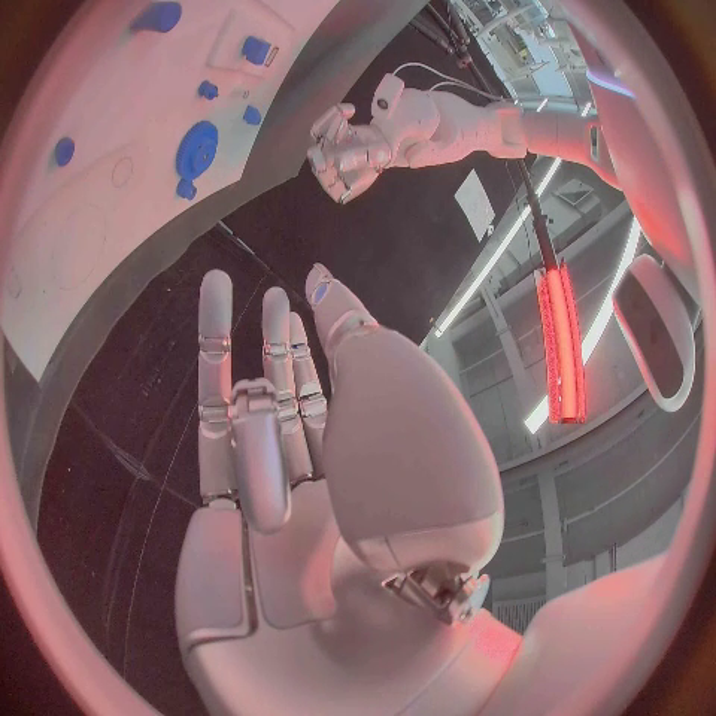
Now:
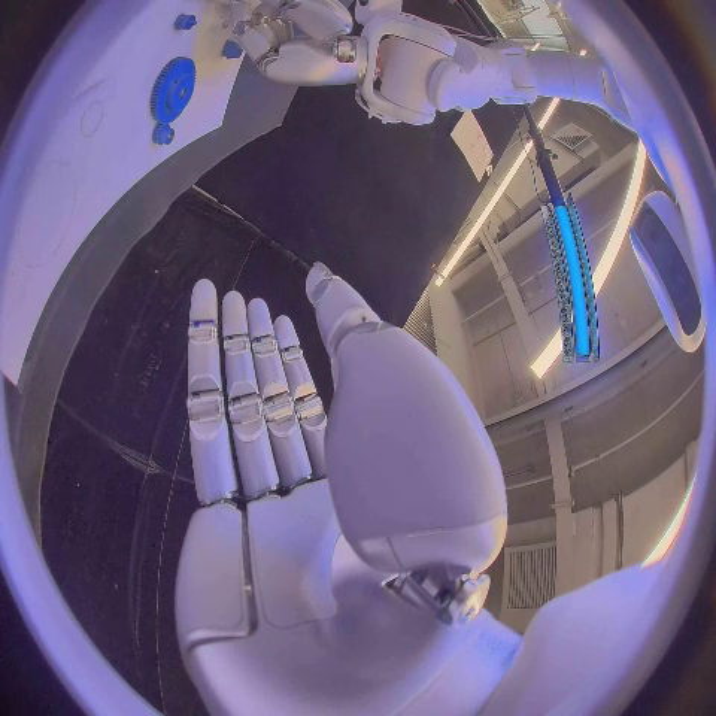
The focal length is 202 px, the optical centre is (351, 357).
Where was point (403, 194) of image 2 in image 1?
[406, 250]
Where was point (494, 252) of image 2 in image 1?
[494, 307]
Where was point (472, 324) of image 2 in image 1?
[469, 375]
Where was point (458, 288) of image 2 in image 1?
[458, 340]
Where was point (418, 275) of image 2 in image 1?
[418, 325]
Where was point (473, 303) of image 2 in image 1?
[472, 355]
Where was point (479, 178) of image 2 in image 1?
[480, 238]
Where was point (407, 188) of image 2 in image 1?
[411, 244]
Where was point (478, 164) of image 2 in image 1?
[479, 225]
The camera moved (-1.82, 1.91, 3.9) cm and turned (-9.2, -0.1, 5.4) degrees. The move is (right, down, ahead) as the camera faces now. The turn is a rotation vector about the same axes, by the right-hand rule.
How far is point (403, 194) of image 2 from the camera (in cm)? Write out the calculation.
Match in image 1: (406, 250)
Lens distortion: too large to triangulate
Depth by eye ~ 89.0 cm
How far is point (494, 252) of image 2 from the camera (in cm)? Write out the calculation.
Match in image 1: (494, 307)
Lens distortion: too large to triangulate
Depth by eye ~ 210.9 cm
